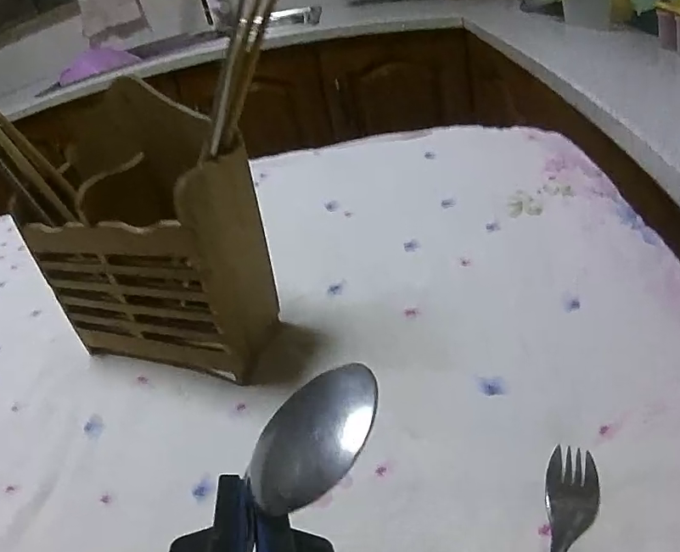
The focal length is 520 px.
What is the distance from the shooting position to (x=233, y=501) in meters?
0.103

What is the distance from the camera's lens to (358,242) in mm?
430

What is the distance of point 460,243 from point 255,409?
21.2 cm

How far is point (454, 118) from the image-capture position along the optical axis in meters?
1.263

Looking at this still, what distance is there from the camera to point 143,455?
276mm

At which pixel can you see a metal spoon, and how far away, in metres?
(317, 440), 0.102 metres

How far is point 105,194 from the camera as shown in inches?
11.14

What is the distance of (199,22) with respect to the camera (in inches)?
62.89

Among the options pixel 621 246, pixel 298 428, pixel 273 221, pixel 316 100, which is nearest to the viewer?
pixel 298 428

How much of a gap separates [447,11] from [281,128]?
20.97 inches

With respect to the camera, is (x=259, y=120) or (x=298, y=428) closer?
(x=298, y=428)

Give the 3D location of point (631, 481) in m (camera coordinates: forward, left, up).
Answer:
(0.226, -0.156, -0.096)

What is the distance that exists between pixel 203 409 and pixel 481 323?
0.186 metres

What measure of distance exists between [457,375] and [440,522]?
97 millimetres

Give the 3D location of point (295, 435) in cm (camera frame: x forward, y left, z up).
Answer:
(10.6, 0.9, -3.3)

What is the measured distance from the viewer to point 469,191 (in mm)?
475

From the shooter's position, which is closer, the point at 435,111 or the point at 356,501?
the point at 356,501

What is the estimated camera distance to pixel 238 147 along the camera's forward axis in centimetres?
28.7
